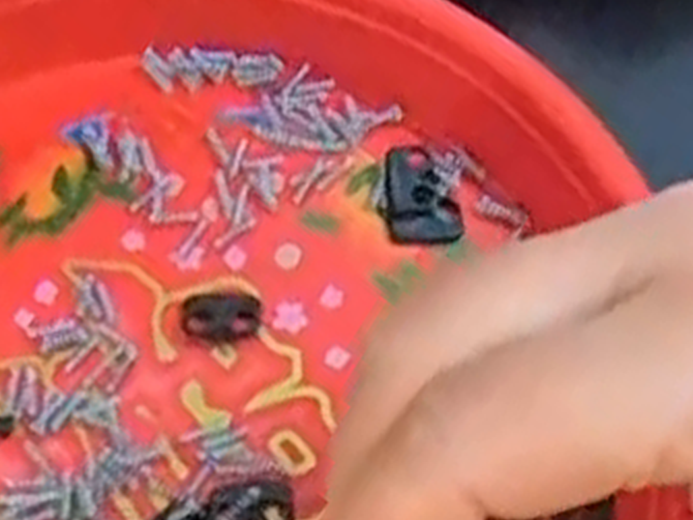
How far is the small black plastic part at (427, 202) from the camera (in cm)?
32.8
